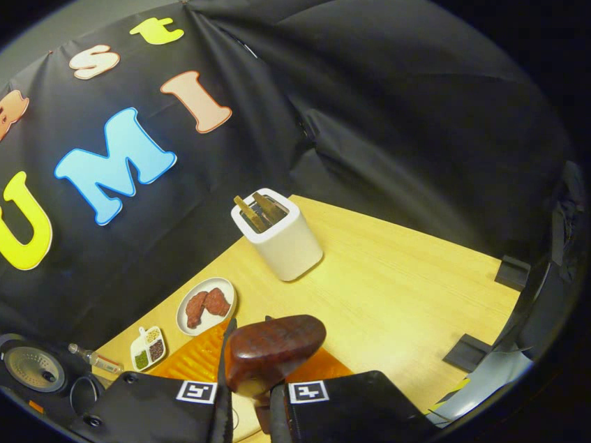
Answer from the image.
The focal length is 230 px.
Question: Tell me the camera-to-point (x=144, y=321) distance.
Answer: 54.2 cm.

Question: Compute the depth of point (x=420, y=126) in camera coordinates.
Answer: 59.0 cm.

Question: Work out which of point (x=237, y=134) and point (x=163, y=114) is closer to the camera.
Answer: Point (x=163, y=114).

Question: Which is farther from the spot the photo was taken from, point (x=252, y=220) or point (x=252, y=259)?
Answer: Point (x=252, y=259).

